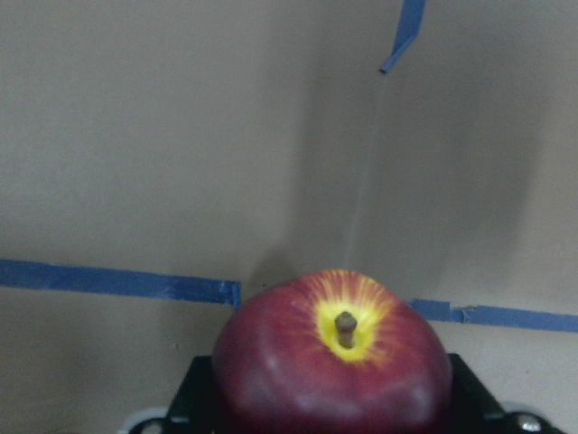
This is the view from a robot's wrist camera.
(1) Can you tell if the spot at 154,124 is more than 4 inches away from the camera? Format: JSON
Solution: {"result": true}
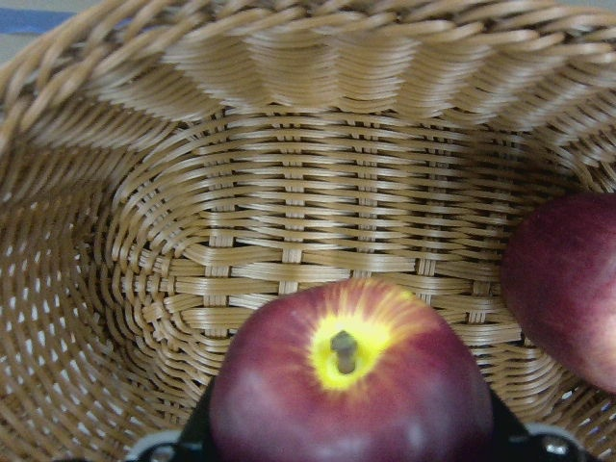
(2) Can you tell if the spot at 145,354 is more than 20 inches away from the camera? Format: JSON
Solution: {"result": false}
